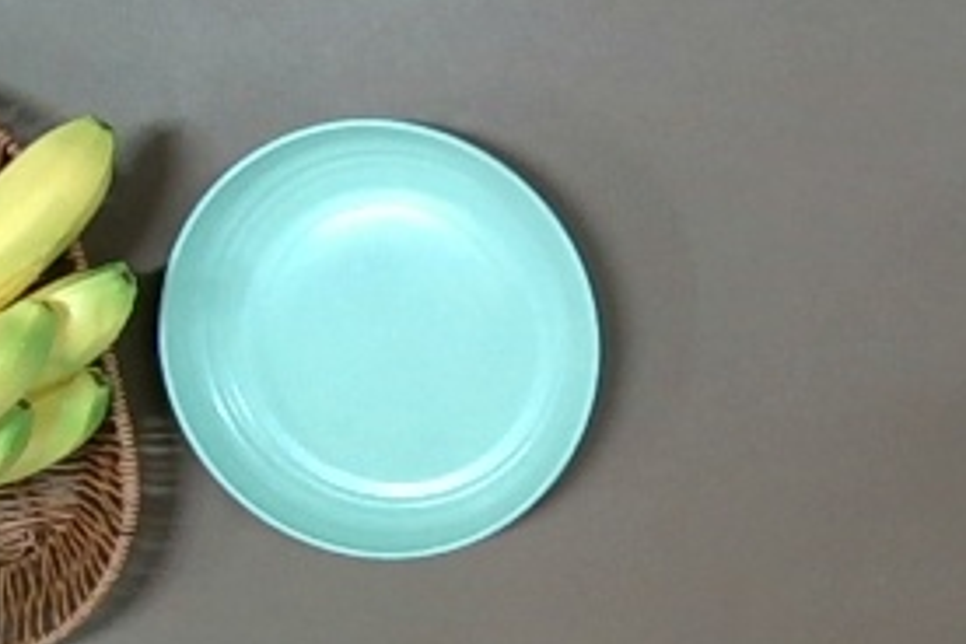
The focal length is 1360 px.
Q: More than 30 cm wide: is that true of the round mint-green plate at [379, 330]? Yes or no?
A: No
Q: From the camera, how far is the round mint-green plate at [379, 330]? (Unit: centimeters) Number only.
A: 62.2
